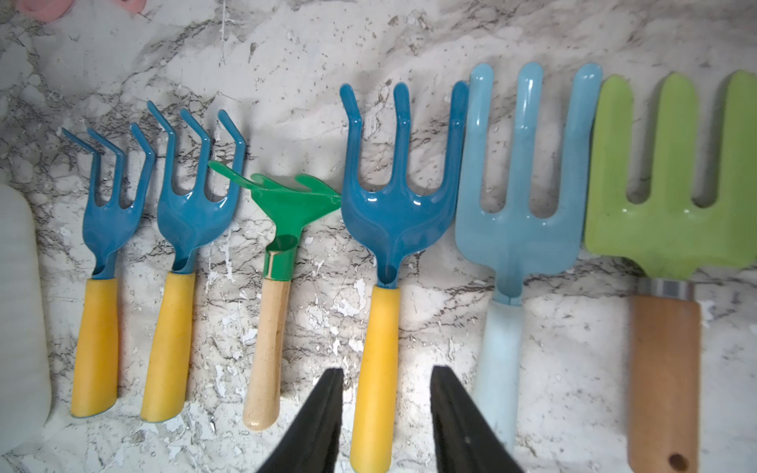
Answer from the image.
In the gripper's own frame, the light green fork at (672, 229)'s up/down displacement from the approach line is 3 centimetres up.
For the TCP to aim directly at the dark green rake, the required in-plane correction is 6 centimetres left and 3 centimetres up.
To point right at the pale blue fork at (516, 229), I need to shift 7 centimetres right and 3 centimetres up.
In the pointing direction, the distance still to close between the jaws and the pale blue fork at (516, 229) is 7 centimetres.
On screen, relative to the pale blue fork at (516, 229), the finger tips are lower.
